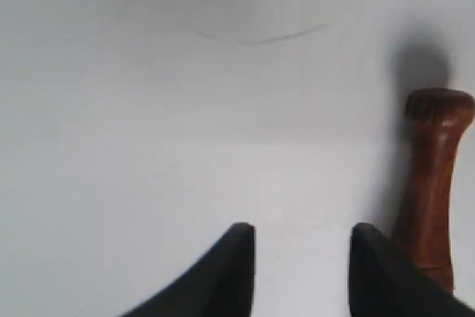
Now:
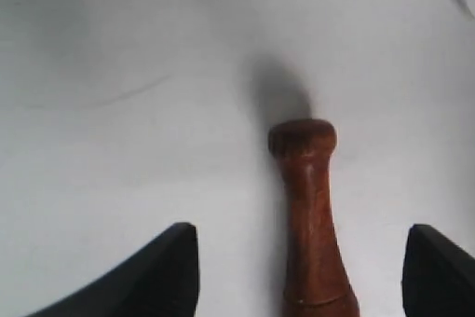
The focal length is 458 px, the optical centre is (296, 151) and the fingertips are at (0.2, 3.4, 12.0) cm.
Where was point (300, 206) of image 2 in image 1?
[425, 173]
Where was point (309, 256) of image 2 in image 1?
[424, 222]
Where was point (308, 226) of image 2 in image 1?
[429, 194]
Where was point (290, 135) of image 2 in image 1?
[436, 101]
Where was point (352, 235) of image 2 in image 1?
[460, 211]
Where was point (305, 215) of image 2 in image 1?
[429, 183]
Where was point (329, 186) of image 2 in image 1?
[455, 159]
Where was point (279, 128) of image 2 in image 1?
[419, 94]
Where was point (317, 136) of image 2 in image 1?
[461, 107]
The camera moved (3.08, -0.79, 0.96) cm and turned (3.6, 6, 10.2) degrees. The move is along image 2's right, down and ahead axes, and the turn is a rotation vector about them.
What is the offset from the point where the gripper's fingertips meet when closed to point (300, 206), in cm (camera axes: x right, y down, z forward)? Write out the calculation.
In image 1: (425, 173)
Lens distortion: small
With the camera's turn undone = (425, 173) rotated by (-3.6, -6, -10.2) degrees = (379, 182)
Disparity in x = 379 − 300 = 79 px
Pixels from centre = 379 − 296 = 83 px
Depth = (focal length × move right − pixels from centre × move ahead) ÷ disparity = (458 × 3.08 − 83 × 0.96) ÷ 79 = (1410.64 − 79.68) ÷ 79 = 1330.96 ÷ 79 = 16.8 cm
Right of the camera = (x − centre x) × depth ÷ focal length = (300 − 296) × 16.8 ÷ 458 = 0.1 cm
Down from the camera = (y − centre y) × depth ÷ focal length = (206 − 151) × 16.8 ÷ 458 = 2.0 cm
Offset = (right, down, depth) − fingertips = (0.1, 2.0, 16.8) − (0.2, 3.4, 12.0) = (-0.1, -1.4, 4.8) cm
Would the fingertips close on that exact spot? no
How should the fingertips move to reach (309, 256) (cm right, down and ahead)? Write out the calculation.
In image 1: (424, 222)
Lens distortion: small
With the camera's turn undone = (424, 222) rotated by (-3.6, -6, -10.2) degrees = (388, 230)
Disparity in x = 388 − 309 = 79 px
Pixels from centre = 388 − 296 = 92 px
Depth = (focal length × move right − pixels from centre × move ahead) ÷ disparity = (458 × 3.08 − 92 × 0.96) ÷ 79 = (1410.64 − 88.32) ÷ 79 = 1322.32 ÷ 79 = 16.7 cm
Right of the camera = (x − centre x) × depth ÷ focal length = (309 − 296) × 16.7 ÷ 458 = 0.5 cm
Down from the camera = (y − centre y) × depth ÷ focal length = (256 − 151) × 16.7 ÷ 458 = 3.8 cm
Offset = (right, down, depth) − fingertips = (0.5, 3.8, 16.7) − (0.2, 3.4, 12.0) = (0.3, 0.4, 4.7) cm
Would the fingertips close on that exact spot? no
